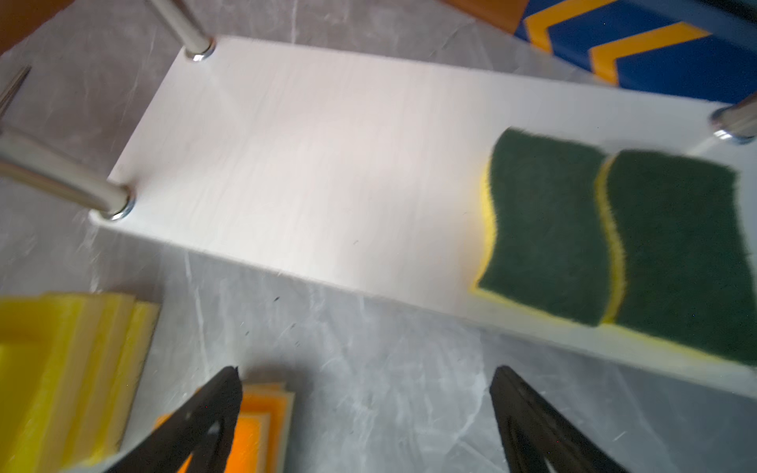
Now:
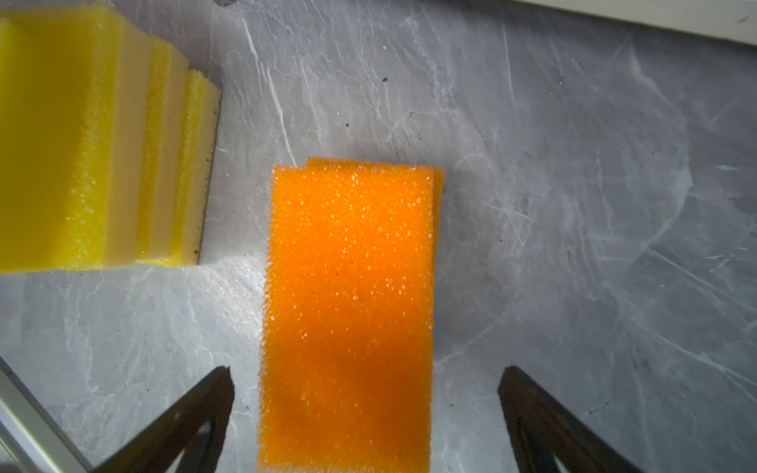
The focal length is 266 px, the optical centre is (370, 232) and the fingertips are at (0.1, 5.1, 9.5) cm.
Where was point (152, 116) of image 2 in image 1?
[95, 354]
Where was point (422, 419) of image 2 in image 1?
out of view
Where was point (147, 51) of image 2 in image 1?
[100, 309]
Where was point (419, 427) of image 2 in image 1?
out of view
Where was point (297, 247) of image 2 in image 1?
out of view
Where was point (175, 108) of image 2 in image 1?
[115, 340]
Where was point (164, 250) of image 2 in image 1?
[85, 455]
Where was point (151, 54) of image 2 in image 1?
[103, 309]
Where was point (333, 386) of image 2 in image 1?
out of view
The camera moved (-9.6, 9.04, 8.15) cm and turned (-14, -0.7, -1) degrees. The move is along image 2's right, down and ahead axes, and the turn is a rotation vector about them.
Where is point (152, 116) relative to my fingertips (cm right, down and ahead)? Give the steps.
In image 1: (95, 354)
Lens distortion: small, but non-square pixels can throw off triangulation
Depth ≈ 14.4 cm
Right of the camera ≈ -11.9 cm
Down from the camera ≈ -5.9 cm
Offset = (right, down, depth) - fingertips = (-11.9, -5.9, 14.4) - (0.1, 5.1, 9.5) = (-12.0, -11.0, 4.9) cm
Between the fingers? no
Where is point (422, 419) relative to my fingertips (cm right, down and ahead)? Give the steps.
In image 1: out of view, so can't triangulate
Depth ≈ 10.1 cm
Right of the camera ≈ 2.0 cm
Down from the camera ≈ 6.6 cm
Offset = (right, down, depth) - fingertips = (2.0, 6.6, 10.1) - (0.1, 5.1, 9.5) = (1.9, 1.5, 0.6) cm
Between the fingers? maybe
